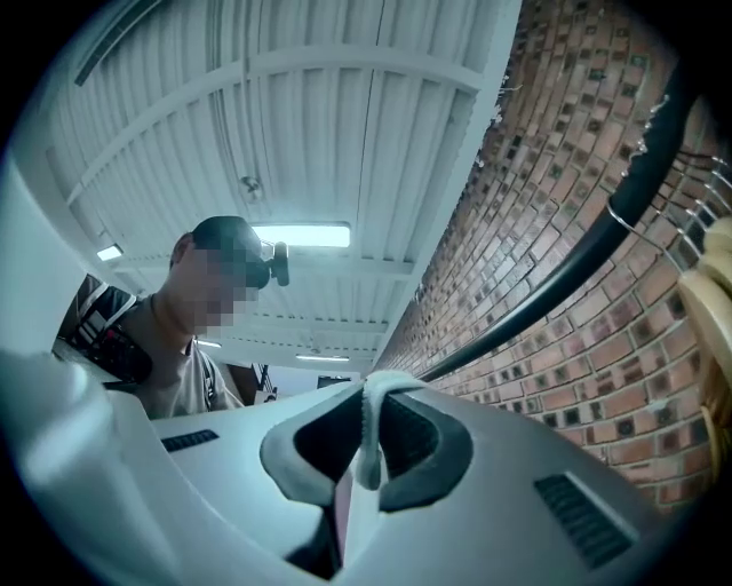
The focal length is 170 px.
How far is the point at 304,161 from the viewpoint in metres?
1.053

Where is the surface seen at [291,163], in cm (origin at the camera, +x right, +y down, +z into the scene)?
(-60.2, -100.8, 104.7)

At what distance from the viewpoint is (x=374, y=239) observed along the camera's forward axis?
65.64 inches

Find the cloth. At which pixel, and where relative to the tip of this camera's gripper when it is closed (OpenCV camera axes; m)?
[368,429], offset (0.006, 0.030, -0.015)

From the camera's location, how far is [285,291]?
2309 millimetres

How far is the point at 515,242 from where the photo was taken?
1.692ft

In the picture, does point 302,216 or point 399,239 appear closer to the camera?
point 302,216

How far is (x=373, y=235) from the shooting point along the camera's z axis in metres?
1.622

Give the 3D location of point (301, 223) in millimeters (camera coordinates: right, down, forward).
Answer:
(-471, -495, 1078)

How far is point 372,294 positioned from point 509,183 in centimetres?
201.1

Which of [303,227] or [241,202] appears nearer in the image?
[303,227]

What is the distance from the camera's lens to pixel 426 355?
4.131 feet

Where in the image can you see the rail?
(559, 285)

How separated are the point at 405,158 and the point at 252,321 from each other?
3392 mm

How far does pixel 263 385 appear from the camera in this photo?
5653mm

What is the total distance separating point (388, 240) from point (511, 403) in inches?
62.17

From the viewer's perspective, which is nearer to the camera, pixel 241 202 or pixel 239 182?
pixel 239 182

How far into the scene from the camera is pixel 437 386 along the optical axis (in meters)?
1.030

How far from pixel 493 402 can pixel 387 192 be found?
151.5cm
